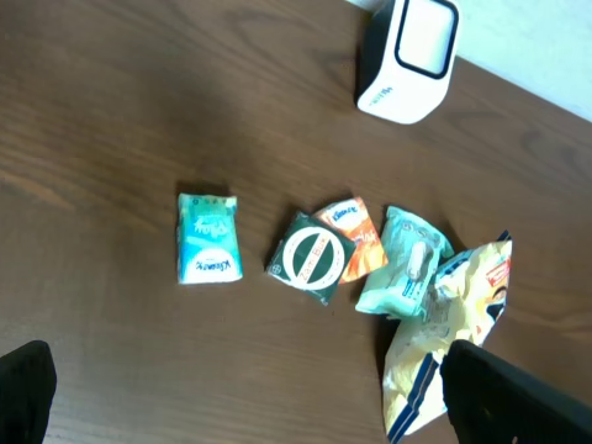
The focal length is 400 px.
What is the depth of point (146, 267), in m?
0.340
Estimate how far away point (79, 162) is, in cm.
33.9
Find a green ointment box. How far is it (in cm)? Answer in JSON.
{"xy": [311, 258], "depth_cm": 35.6}
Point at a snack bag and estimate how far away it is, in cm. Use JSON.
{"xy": [344, 215], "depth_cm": 38.8}
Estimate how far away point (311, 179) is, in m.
0.416
